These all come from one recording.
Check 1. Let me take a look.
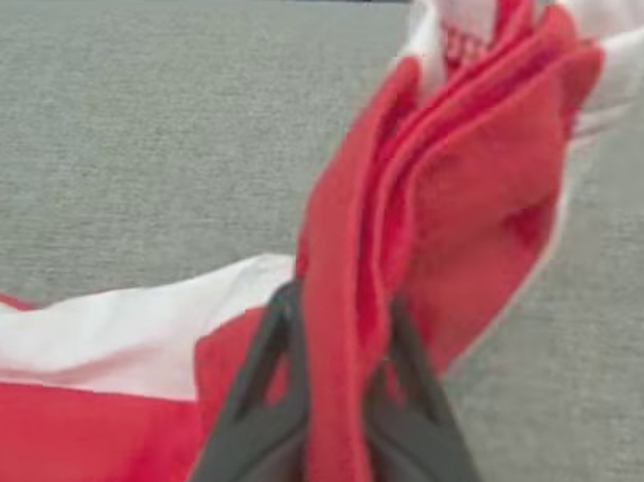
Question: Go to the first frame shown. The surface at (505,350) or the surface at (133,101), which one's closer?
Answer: The surface at (505,350)

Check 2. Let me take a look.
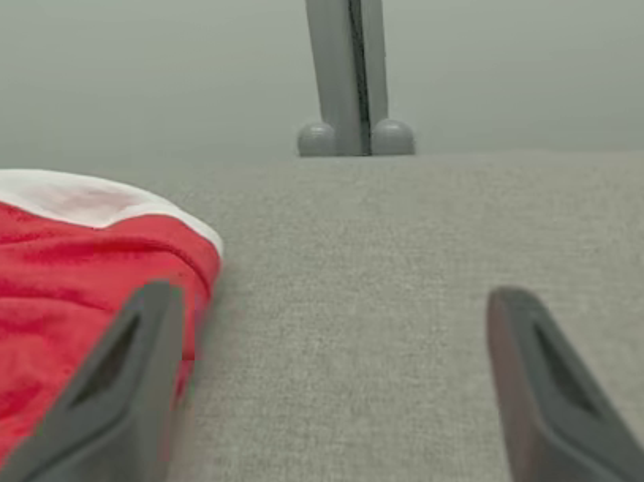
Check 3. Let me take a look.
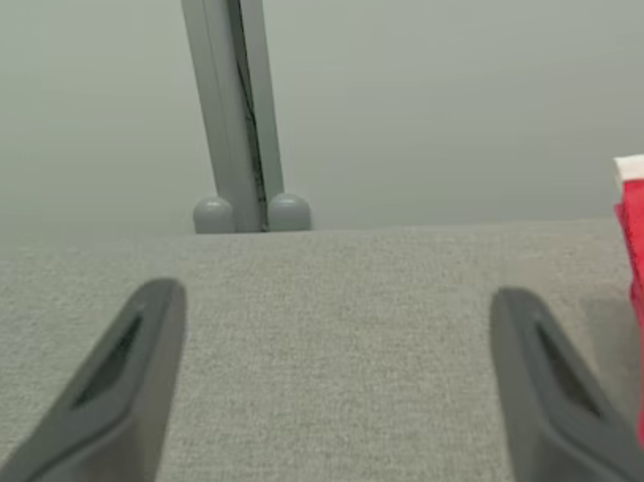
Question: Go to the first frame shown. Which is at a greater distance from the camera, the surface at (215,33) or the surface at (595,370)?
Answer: The surface at (215,33)

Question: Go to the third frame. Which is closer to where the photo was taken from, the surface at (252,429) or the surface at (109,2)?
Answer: The surface at (252,429)

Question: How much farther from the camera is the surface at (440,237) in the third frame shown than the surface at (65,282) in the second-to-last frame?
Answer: 139 millimeters

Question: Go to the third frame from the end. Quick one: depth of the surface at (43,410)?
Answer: Roughly 162 millimeters

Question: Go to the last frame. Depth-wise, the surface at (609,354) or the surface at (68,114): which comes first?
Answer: The surface at (609,354)

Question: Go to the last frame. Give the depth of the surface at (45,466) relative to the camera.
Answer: Roughly 75 millimeters

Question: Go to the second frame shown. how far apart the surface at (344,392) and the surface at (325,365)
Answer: Roughly 15 millimeters

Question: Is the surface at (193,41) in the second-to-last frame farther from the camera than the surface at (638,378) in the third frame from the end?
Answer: Yes

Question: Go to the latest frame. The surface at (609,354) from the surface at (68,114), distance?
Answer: Roughly 539 millimeters

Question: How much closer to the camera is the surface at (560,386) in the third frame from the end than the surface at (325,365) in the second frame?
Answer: 106 millimeters

